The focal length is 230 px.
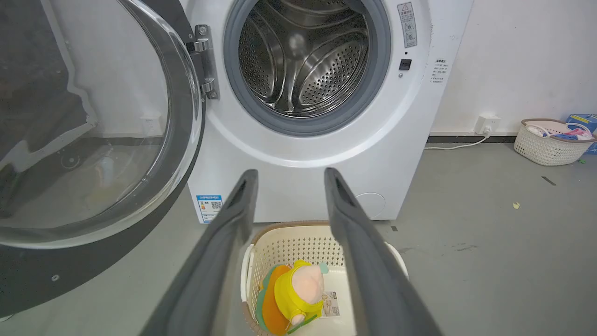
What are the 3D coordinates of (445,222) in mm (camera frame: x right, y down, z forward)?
(489, 198, 733)

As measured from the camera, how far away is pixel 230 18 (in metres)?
0.41

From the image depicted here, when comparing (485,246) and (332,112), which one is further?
(485,246)

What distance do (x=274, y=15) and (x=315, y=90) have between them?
0.916 feet

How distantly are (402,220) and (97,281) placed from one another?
0.87 meters

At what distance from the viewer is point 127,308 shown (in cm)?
50.1

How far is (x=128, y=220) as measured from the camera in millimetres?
264

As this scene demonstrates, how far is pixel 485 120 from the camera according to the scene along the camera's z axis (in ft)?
3.53

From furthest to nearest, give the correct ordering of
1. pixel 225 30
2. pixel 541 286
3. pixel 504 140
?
pixel 504 140 → pixel 541 286 → pixel 225 30

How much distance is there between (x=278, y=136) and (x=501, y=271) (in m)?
0.70

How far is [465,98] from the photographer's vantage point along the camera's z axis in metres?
1.04

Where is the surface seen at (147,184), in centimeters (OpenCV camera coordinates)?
(-21.6, 3.3, 32.9)

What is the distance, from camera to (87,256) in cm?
29.1

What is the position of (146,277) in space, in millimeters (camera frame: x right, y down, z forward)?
(-378, 292, 564)

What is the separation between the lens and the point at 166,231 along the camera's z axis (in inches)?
26.97

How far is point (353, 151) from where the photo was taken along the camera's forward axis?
0.56 meters

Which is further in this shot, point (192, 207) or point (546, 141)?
point (546, 141)

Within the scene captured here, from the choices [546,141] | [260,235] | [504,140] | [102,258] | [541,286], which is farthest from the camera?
[504,140]

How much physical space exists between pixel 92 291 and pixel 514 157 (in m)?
1.67

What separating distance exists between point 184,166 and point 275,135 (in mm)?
253

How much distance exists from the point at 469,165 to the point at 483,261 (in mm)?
533

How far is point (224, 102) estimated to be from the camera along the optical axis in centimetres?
49.6

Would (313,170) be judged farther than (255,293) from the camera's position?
Yes
